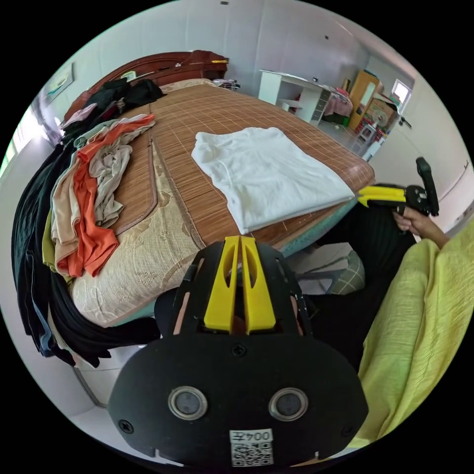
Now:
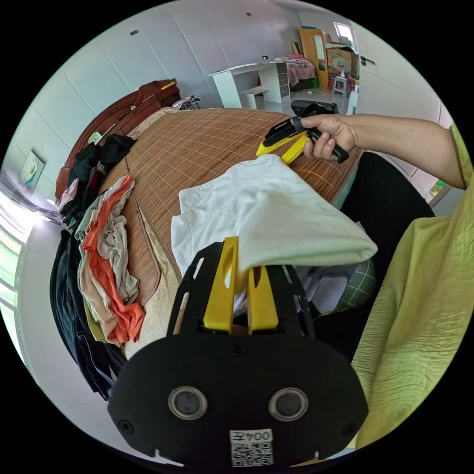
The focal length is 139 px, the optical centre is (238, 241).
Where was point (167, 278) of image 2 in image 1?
[165, 209]
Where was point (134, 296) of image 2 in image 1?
[111, 222]
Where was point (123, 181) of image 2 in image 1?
[144, 116]
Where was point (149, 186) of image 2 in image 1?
[171, 129]
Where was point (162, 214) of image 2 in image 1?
[178, 154]
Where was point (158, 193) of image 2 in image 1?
[179, 137]
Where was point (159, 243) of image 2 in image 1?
[166, 176]
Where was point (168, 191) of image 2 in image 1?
[190, 138]
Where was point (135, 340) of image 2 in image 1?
[93, 276]
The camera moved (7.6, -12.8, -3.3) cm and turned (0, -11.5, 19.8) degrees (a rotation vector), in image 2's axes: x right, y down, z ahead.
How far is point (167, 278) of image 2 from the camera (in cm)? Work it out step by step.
Match in image 1: (165, 209)
Lens distortion: too large to triangulate
Depth: about 36.1 cm
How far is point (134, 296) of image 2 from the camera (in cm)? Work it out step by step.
Match in image 1: (111, 222)
Lens distortion: too large to triangulate
Depth: about 37.5 cm
